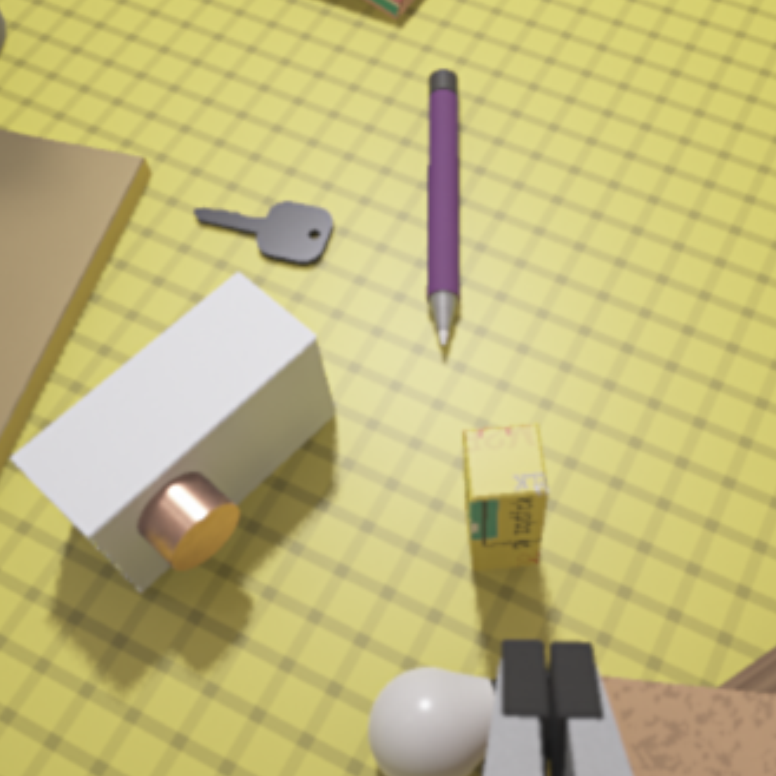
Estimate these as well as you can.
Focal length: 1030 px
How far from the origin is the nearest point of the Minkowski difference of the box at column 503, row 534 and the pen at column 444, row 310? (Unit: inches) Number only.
2
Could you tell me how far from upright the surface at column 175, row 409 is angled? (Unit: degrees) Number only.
90
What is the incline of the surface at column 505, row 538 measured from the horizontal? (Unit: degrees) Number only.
90
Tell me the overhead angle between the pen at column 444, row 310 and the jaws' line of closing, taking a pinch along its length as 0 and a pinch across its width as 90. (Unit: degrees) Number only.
87
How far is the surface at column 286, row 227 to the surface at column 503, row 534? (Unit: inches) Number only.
5
